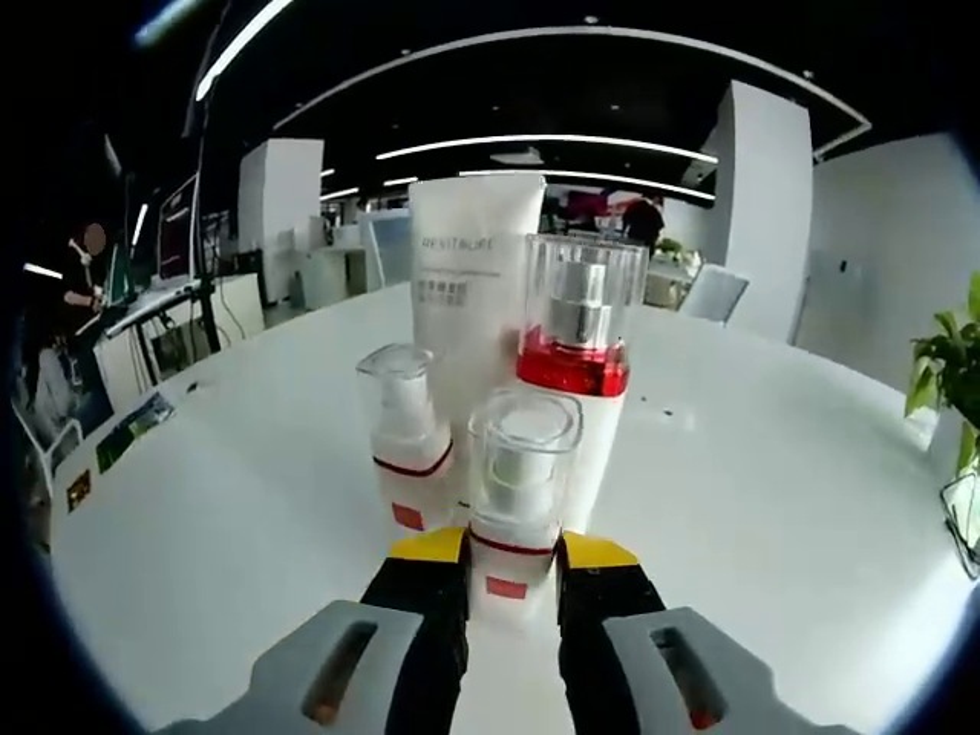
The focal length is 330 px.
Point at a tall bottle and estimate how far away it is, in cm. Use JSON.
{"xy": [587, 284], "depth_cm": 9.5}
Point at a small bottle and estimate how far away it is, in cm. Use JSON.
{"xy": [409, 440], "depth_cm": 11.1}
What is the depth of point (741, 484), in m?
0.215
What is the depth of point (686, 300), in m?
1.247
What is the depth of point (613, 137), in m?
3.576
